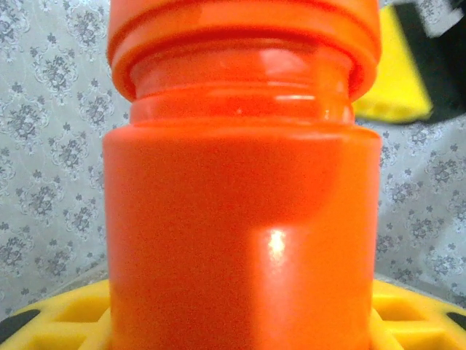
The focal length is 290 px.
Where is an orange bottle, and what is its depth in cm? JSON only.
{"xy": [242, 167], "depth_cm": 4.4}
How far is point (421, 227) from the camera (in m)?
0.585
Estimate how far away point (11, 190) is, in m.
0.418
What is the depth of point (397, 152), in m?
0.568
